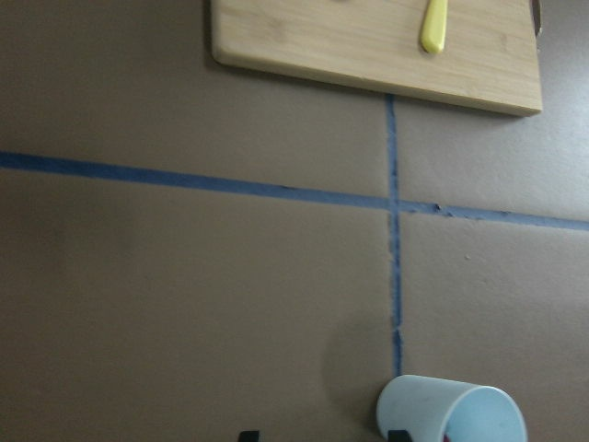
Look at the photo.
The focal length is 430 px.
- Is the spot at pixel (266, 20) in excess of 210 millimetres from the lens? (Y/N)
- Y
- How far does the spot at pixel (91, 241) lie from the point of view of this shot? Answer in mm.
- The camera is 294 millimetres from the spot at pixel (91, 241).
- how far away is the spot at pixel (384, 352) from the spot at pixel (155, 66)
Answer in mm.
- Roughly 286 millimetres.
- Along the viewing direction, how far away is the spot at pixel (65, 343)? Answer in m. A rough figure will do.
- Somewhere near 0.28 metres.
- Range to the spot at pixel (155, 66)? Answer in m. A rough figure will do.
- About 0.32 metres.
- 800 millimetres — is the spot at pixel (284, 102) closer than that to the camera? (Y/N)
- Y
